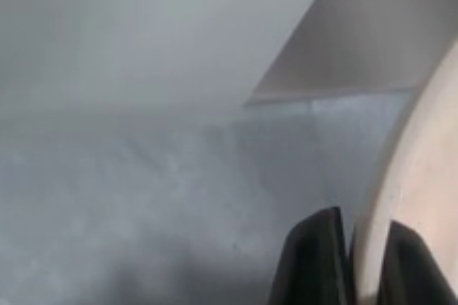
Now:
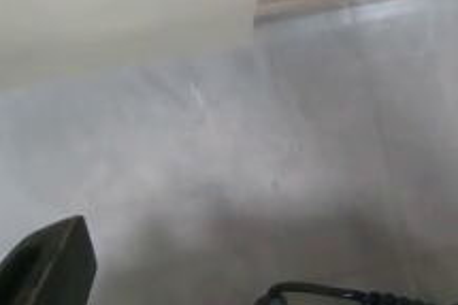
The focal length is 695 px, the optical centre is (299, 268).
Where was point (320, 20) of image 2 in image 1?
[282, 108]
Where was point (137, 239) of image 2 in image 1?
[107, 286]
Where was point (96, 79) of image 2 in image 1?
[81, 140]
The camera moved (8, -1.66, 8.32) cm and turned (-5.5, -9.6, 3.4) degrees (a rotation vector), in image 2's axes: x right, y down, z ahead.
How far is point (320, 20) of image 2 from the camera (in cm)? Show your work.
In image 1: (282, 108)
Lens distortion: small
Without the rotation = (282, 108) rotated by (5.5, 9.6, -3.4) degrees = (388, 32)
Parallax in x = 388 - 320 = 68 px
Pixels from centre = 388 - 299 = 89 px
Depth = (focal length * move right - pixels from centre * move ahead) / parallax = (695 * 8 - 89 * 8.32) / 68 = (5560 - 740.48) / 68 = 4819.52 / 68 = 70.9 cm
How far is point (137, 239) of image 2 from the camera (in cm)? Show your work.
In image 1: (107, 286)
Lens distortion: small
Without the rotation = (107, 286) rotated by (5.5, 9.6, -3.4) degrees = (227, 227)
Parallax in x = 227 - 137 = 90 px
Pixels from centre = 227 - 299 = -72 px
Depth = (focal length * move right - pixels from centre * move ahead) / parallax = (695 * 8 - (-72) * 8.32) / 90 = (5560 - (-599.04)) / 90 = 6159.04 / 90 = 68.4 cm
